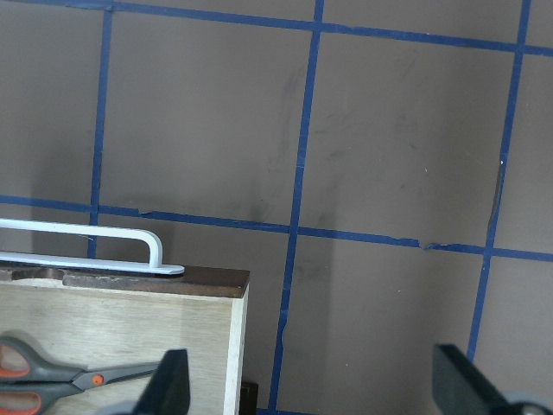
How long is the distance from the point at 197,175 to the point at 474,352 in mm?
406

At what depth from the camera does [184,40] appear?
1.523ft

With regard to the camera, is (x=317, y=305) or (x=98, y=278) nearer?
(x=98, y=278)

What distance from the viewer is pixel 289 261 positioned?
19.25 inches

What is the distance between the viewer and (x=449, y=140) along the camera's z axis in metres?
0.470

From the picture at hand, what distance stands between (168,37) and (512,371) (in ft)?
1.917

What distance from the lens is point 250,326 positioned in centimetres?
49.8

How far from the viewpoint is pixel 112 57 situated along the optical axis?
1.535 ft

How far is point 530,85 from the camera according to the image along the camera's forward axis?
462mm

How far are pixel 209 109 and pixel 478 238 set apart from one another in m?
0.357

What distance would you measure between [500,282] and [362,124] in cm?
25.6

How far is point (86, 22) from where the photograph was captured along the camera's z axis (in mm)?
464

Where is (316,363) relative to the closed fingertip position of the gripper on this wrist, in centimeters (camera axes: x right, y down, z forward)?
(3.4, 13.9, 34.2)

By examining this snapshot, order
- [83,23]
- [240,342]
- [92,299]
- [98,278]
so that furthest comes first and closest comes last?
[83,23], [92,299], [240,342], [98,278]

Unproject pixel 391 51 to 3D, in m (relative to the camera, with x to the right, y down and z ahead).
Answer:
(0.128, -0.177, 0.461)

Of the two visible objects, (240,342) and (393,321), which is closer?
(240,342)

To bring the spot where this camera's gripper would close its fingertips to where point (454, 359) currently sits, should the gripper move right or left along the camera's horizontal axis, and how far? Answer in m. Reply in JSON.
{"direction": "right", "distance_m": 0.046}

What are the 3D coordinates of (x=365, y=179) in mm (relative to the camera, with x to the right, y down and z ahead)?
(101, -30, 477)

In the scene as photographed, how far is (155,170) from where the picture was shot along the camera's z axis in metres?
0.481

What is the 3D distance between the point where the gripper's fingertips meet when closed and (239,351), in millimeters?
192

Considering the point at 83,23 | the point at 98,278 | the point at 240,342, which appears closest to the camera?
the point at 98,278

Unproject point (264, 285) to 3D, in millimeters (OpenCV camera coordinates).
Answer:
(-20, 100, 493)

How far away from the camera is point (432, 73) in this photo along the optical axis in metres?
0.463

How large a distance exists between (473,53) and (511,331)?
1.114 ft

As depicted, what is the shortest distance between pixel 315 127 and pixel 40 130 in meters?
0.331

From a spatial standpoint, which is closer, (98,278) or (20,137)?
(98,278)

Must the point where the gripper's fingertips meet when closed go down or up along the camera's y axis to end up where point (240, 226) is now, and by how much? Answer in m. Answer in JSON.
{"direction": "up", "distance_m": 0.033}
